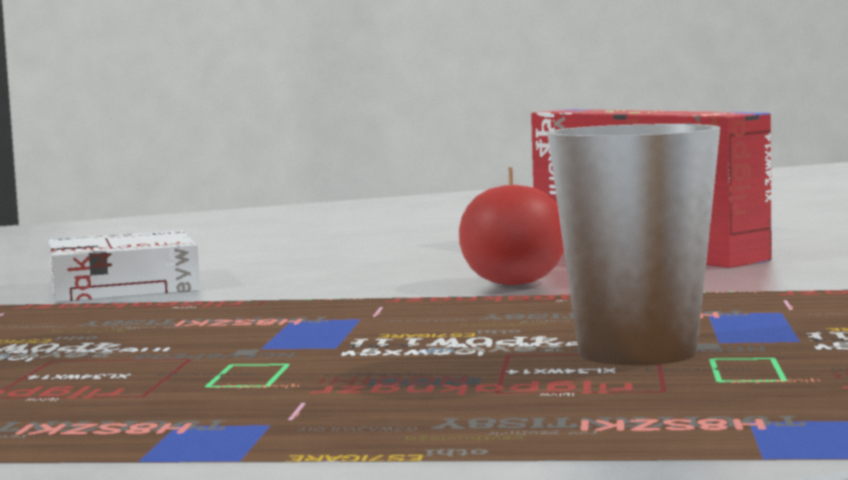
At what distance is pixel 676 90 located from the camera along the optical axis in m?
3.357

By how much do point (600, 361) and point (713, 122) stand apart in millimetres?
281

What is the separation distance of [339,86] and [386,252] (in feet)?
7.100

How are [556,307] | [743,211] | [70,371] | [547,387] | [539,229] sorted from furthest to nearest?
[743,211], [539,229], [556,307], [70,371], [547,387]

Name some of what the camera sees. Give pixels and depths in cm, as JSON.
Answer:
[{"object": "cup", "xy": [635, 236], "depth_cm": 60.7}]

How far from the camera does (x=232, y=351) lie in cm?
68.2

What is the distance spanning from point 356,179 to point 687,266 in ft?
8.387

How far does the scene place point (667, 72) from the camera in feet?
10.975

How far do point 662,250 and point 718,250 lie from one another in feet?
0.895

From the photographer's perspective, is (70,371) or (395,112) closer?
(70,371)

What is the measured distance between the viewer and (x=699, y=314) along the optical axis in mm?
632

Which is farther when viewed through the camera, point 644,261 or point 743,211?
point 743,211

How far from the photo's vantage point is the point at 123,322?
766mm

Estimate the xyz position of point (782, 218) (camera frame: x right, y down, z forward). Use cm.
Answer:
(26.2, -1.6, 108.6)

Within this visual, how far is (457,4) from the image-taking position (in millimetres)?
3179

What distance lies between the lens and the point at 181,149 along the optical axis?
3.038 meters

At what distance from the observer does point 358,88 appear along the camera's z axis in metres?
3.135

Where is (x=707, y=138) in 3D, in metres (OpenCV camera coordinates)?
(0.116, -0.042, 0.610)
